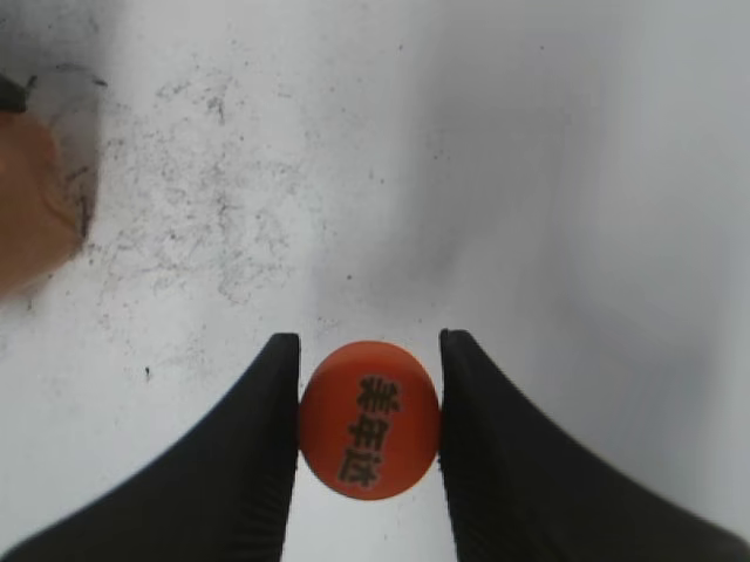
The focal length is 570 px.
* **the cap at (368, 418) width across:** 3 cm.
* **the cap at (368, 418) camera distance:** 10 cm.
